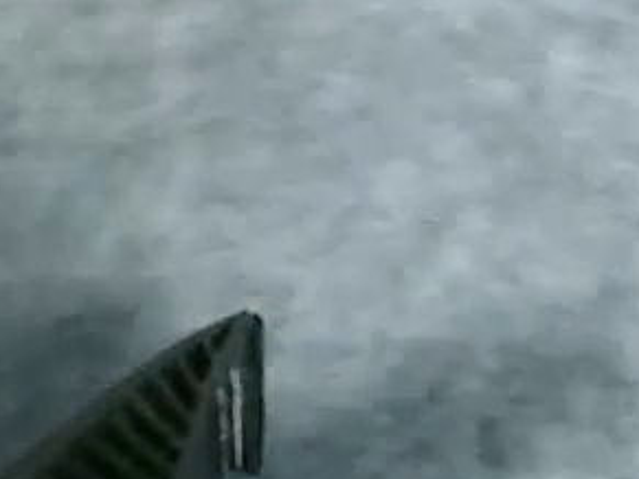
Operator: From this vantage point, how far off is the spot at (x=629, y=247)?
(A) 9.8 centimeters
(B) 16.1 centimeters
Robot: B
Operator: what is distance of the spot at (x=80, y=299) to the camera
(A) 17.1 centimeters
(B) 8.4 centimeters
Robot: A
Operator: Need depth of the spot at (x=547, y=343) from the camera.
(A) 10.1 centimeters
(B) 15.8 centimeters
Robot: B
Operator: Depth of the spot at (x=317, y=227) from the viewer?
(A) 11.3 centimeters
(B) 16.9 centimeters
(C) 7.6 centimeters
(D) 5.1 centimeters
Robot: B
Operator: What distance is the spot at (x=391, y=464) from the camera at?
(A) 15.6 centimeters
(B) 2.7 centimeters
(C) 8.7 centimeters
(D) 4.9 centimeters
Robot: A
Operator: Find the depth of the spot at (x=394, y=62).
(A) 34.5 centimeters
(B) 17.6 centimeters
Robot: B
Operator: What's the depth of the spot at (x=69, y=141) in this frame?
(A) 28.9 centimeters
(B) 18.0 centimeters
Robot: B
